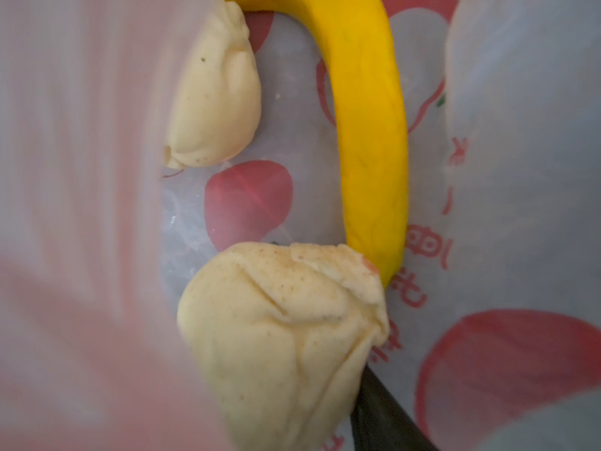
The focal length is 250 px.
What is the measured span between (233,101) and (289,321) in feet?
0.265

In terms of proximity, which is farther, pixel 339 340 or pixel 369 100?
pixel 369 100

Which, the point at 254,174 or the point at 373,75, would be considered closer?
the point at 373,75

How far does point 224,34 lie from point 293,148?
0.053 metres

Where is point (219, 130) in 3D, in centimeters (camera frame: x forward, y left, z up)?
(10.0, 3.4, 3.6)

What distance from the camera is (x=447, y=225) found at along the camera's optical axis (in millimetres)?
113

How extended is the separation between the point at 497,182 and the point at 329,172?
2.62 inches

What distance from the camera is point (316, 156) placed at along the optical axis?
124 millimetres

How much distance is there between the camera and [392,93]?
0.317 ft

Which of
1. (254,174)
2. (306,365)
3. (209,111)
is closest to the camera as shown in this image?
(306,365)

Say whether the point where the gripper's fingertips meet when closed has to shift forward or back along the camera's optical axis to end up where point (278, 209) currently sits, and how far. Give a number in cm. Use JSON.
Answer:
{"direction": "forward", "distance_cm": 3.4}

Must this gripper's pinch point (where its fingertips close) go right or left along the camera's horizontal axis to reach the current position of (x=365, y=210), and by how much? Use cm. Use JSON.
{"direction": "right", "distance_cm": 3.7}

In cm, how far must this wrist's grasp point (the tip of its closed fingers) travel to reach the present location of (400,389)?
6.0

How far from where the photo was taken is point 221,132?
0.334 feet

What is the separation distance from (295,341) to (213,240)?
0.082 metres

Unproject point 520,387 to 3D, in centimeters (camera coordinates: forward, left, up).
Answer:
(10.5, -8.2, -5.7)

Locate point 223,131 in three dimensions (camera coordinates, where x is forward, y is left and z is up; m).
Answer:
(0.102, 0.033, 0.036)

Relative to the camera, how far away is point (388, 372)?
11.6 centimetres

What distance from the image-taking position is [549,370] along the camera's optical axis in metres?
0.103

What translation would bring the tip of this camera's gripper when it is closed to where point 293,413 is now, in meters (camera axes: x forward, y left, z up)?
(-0.023, -0.009, 0.001)

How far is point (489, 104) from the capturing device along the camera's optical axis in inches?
4.37

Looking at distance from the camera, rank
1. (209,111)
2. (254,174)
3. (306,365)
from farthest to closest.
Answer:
(254,174) → (209,111) → (306,365)

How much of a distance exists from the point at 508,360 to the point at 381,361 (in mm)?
46

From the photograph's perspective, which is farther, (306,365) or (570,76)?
(570,76)

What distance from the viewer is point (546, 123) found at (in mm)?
107

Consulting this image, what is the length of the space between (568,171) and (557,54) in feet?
0.136

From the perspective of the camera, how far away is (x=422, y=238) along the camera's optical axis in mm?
115
